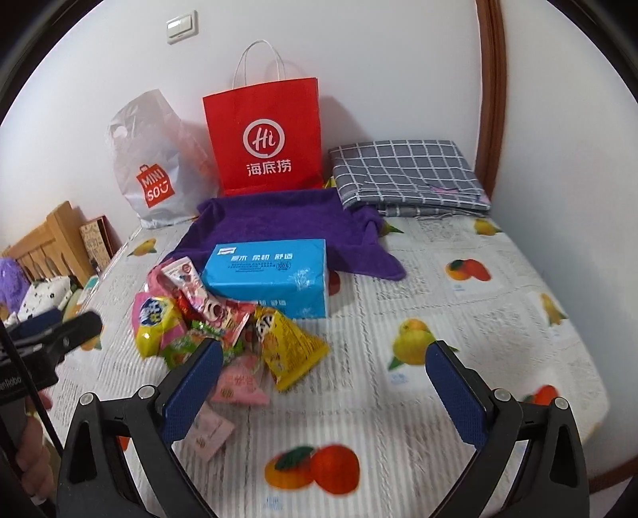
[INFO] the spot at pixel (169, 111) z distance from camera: 14.3in
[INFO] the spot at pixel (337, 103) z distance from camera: 19.2in
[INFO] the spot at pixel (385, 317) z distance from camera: 11.3in
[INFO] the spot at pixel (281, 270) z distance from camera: 10.7in
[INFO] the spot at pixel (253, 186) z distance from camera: 19.5in
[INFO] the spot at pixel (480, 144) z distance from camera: 20.8in
